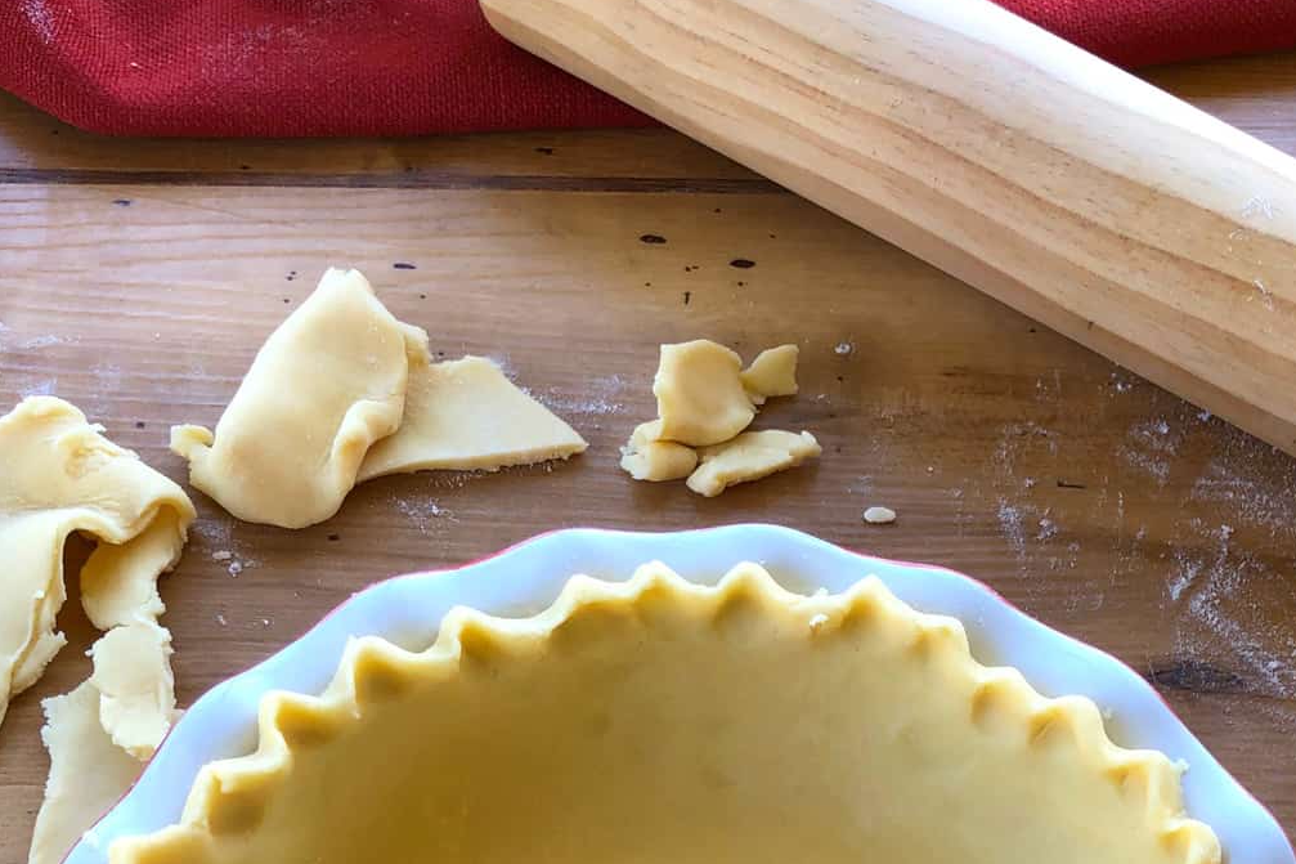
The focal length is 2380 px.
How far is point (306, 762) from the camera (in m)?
0.42
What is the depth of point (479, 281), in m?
0.49
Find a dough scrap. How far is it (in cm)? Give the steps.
Pixel: (306, 407)
Edge pixels: (227, 507), (385, 309)
Apparent size = √((385 − 227)² + (507 − 309)²) = 253 px
Physical size ≈ 5.0 cm
Depth = focal length × physical size ÷ apparent size = 2380 × 5.0 ÷ 253 = 47.0 cm
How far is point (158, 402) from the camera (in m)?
0.48
